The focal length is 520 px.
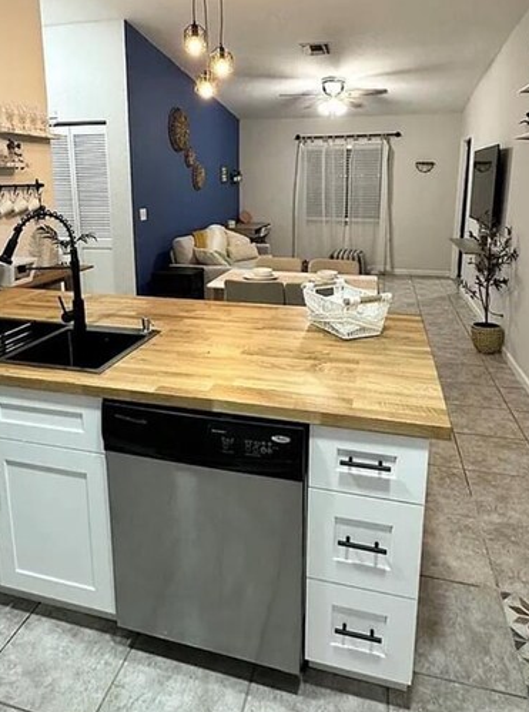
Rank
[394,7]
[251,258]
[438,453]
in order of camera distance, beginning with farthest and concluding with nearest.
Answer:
[251,258]
[394,7]
[438,453]

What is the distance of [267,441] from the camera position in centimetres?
140

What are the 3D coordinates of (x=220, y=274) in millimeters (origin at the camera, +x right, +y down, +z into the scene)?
(-458, -866, 5240)

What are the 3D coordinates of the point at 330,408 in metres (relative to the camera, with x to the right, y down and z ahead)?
(0.16, 0.12, 1.34)

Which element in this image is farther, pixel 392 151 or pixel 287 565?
pixel 392 151

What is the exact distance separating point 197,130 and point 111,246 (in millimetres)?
2310

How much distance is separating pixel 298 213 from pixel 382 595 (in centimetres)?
725

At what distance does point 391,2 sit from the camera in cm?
366

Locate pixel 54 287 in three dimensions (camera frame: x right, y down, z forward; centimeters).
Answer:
(-128, -44, 311)

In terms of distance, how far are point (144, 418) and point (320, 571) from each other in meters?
0.63

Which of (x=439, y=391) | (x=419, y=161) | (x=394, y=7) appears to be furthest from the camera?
(x=419, y=161)

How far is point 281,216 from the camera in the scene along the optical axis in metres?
8.23

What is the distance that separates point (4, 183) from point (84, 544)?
2.19m

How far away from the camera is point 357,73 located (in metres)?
5.57

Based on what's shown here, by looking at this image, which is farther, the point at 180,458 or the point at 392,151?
the point at 392,151

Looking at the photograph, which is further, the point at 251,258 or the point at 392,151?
the point at 392,151

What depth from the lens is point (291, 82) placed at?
587 cm

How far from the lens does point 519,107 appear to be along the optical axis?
3954 millimetres

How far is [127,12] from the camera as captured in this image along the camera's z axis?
12.8 ft

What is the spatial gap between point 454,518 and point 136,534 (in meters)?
1.47

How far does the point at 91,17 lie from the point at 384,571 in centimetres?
464

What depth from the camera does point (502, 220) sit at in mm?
4485

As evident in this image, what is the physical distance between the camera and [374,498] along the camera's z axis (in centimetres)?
143
